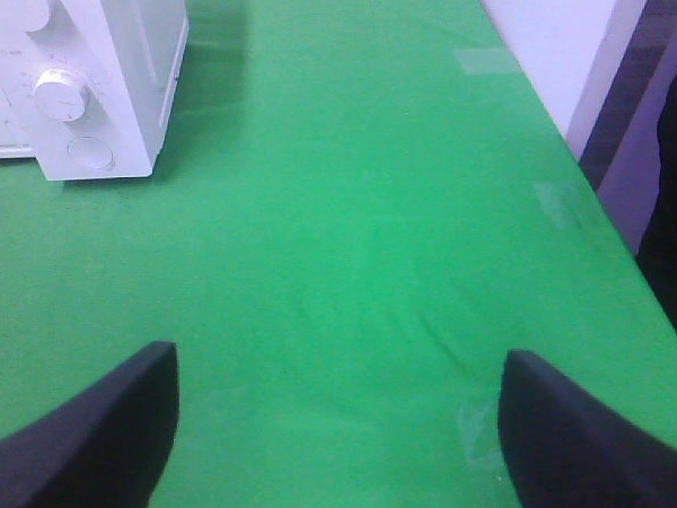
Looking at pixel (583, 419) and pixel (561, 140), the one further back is pixel (561, 140).
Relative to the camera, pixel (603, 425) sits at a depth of 0.089 meters.
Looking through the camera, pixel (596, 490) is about 0.085 meters away.
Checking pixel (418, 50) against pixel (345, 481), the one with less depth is pixel (345, 481).
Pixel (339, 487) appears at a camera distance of 0.341 meters.
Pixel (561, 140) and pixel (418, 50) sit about 0.218 meters from each other.
